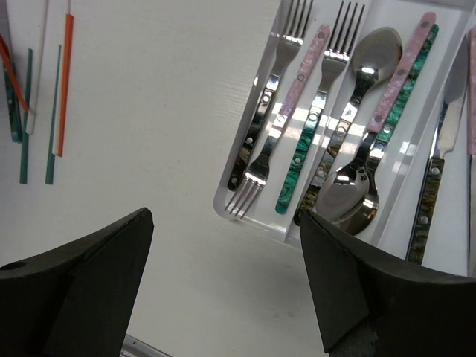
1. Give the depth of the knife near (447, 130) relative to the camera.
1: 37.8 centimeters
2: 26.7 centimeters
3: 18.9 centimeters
2
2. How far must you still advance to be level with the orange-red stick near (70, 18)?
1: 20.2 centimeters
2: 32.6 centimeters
2
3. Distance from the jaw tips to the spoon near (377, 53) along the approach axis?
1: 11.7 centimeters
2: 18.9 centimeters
2
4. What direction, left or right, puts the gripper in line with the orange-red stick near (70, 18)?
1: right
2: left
2
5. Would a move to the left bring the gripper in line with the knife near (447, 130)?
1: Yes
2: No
2
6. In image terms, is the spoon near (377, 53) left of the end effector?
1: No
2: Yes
1
